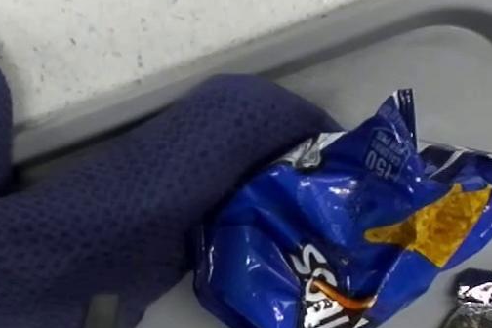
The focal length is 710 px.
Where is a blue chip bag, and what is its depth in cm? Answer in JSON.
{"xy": [367, 213], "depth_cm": 26.5}
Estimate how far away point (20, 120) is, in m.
0.31
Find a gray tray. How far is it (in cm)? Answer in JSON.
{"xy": [459, 39], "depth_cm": 29.3}
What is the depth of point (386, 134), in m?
0.25
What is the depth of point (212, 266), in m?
0.28
